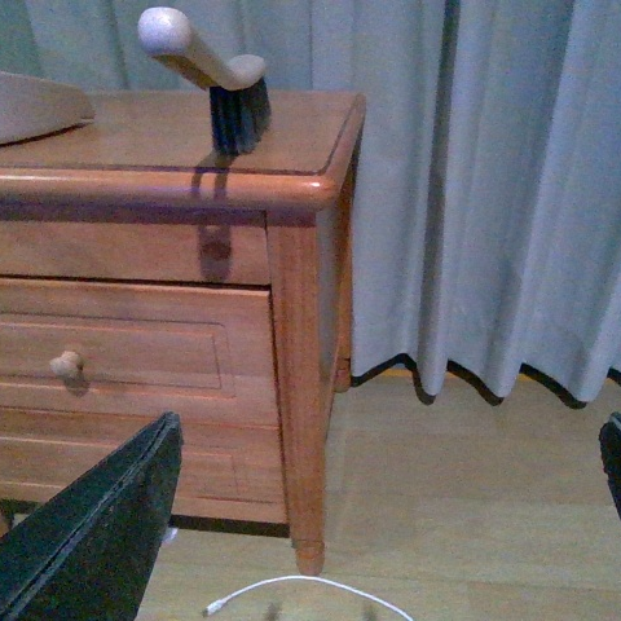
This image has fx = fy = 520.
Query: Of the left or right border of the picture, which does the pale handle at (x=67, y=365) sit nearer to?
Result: left
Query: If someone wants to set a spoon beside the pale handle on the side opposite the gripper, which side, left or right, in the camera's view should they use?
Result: left
